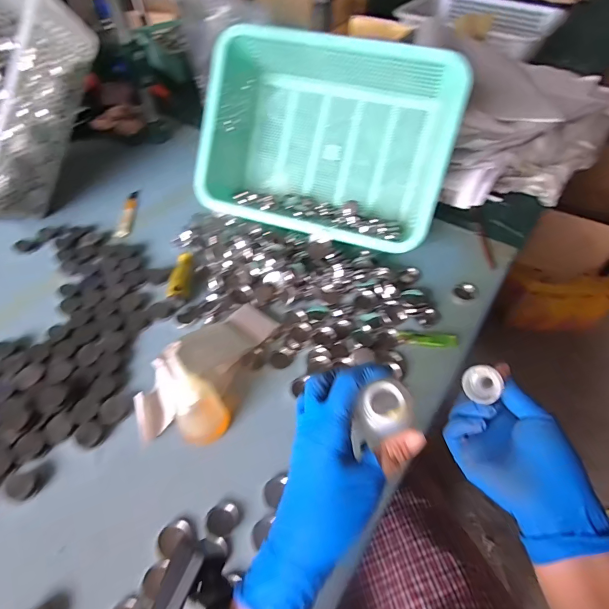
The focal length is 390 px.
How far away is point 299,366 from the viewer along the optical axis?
53.3cm

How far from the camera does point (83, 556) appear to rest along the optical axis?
40.2 centimetres

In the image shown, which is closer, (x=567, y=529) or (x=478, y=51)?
(x=567, y=529)

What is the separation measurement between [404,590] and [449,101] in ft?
2.223

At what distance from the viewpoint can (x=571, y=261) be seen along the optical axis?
1.216 meters

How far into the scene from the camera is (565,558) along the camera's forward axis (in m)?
0.260

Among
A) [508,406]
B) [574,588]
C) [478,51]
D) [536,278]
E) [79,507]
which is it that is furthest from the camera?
[536,278]

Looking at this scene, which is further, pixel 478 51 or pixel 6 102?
pixel 478 51

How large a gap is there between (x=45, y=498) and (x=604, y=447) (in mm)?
1400

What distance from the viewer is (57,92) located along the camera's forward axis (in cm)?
64.5

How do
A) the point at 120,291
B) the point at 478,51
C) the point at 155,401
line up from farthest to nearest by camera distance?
the point at 478,51, the point at 120,291, the point at 155,401

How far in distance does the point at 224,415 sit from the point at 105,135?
0.764 metres

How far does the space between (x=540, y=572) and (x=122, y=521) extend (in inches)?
15.77

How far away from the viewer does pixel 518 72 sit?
3.019 ft

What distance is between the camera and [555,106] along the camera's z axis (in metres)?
0.801

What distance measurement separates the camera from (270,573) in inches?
9.26

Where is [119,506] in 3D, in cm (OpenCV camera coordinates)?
(-20.7, 22.6, 43.5)

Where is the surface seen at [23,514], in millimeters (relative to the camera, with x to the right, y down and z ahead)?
(-302, 226, 416)

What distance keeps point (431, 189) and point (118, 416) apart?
1.799 feet

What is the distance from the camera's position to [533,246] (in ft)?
4.069

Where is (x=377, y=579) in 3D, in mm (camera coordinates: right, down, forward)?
(93, 353, 497)

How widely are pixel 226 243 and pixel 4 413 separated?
1.266ft

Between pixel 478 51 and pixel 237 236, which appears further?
pixel 478 51
